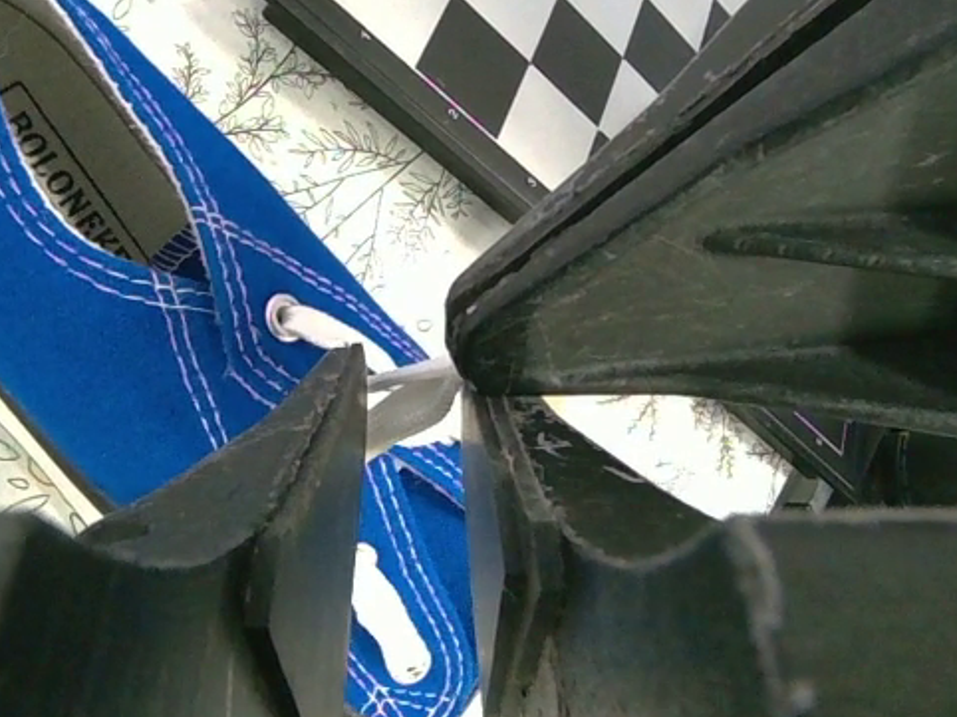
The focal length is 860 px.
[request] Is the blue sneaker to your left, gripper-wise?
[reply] yes
